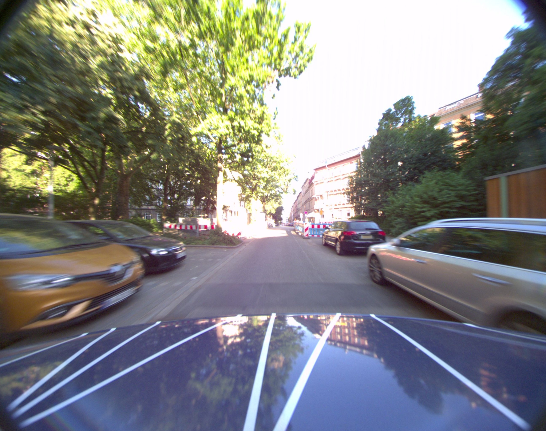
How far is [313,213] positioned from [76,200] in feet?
145

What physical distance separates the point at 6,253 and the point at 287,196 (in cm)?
3918

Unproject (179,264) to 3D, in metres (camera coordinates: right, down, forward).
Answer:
(-2.75, 1.36, 5.58)

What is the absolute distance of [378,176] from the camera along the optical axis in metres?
16.1

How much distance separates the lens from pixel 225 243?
9957 mm

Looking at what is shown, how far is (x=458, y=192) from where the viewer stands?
9104 mm

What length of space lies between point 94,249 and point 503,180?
12135 millimetres

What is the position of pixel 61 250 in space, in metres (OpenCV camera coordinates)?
(-3.42, 0.52, 3.08)

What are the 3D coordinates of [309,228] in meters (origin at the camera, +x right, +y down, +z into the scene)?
(2.53, 0.76, 13.70)

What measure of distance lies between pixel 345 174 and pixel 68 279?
152 feet

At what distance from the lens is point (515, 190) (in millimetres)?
6490

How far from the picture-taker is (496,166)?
9.32 metres

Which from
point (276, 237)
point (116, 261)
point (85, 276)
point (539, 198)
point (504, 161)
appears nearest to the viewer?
point (85, 276)

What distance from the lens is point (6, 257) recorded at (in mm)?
2576

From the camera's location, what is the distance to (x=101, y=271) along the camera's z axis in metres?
2.92

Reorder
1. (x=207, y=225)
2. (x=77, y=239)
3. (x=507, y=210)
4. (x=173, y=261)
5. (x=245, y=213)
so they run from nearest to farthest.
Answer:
(x=77, y=239) < (x=173, y=261) < (x=507, y=210) < (x=207, y=225) < (x=245, y=213)

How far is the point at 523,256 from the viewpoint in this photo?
1815 mm

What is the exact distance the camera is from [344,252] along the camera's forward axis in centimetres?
721

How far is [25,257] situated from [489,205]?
12.6 metres

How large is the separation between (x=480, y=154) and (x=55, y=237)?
16086 mm

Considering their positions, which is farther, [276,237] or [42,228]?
[276,237]

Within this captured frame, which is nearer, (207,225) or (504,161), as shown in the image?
(504,161)

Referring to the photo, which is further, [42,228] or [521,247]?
[42,228]
